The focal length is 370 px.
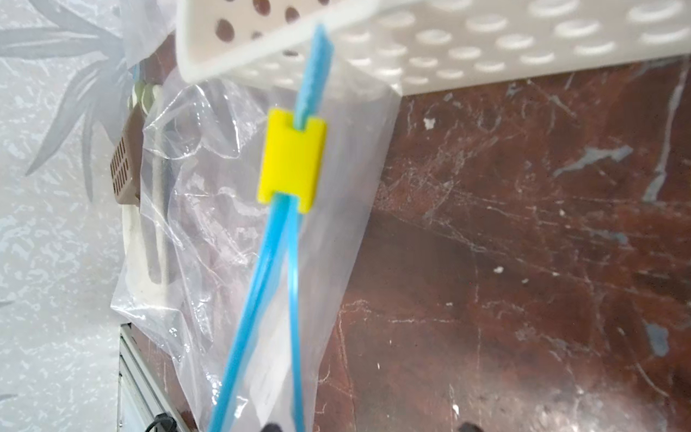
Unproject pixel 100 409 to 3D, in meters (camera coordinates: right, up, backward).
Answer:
(-0.388, -0.290, -0.598)

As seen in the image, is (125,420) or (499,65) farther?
(125,420)

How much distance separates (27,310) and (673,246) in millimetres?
683

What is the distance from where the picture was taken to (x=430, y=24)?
8.4 cm

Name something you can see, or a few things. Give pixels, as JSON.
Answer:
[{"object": "yellow slider", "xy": [291, 166]}]

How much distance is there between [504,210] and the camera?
134 millimetres

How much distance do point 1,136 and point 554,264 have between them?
2.024ft

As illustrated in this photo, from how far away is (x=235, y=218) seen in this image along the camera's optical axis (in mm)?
297

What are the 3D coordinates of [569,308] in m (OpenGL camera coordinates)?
(0.075, -0.029, -0.117)

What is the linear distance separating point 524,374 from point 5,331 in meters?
0.649

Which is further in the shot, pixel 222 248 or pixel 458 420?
pixel 222 248

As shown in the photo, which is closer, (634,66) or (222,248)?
(634,66)

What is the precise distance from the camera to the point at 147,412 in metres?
0.488

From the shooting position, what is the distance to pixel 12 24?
18.53 inches

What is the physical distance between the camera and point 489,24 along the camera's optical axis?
8.3 centimetres

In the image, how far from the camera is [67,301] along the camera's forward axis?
54.9 centimetres

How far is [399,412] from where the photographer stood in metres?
0.170

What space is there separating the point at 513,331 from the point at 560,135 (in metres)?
0.067
